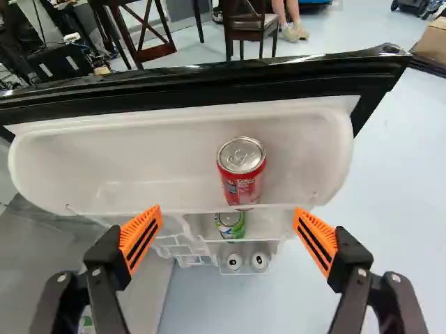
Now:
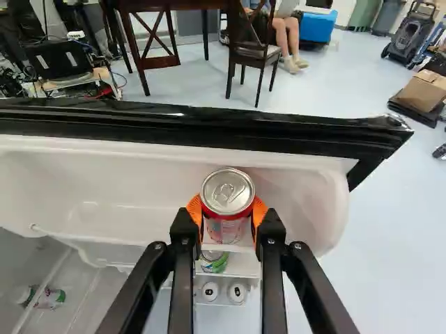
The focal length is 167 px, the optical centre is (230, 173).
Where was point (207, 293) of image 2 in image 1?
[231, 263]
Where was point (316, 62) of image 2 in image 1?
[319, 25]
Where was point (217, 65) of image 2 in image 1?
[214, 46]
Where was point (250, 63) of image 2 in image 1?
[248, 37]
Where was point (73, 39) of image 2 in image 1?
[70, 42]
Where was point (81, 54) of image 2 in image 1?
[80, 56]
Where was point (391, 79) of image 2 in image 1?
[405, 33]
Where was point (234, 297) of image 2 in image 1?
[257, 265]
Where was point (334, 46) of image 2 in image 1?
[337, 6]
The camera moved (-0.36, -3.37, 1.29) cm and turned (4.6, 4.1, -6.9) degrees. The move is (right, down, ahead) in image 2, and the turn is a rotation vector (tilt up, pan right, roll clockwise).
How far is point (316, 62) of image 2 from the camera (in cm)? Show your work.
In image 1: (319, 25)
Lens distortion: small
Corrected for the turn = (319, 25) rotated by (-4.6, -4.1, 6.9) degrees = (314, 62)
Shift in x = 314 − 316 = -2 px, too small to triangulate
Depth ≈ 278.6 cm
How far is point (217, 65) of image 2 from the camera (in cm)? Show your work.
In image 1: (214, 46)
Lens distortion: small
Corrected for the turn = (214, 46) rotated by (-4.6, -4.1, 6.9) degrees = (217, 64)
Shift in y = 64 − 65 = -1 px, too small to triangulate
Depth ≈ 241.8 cm
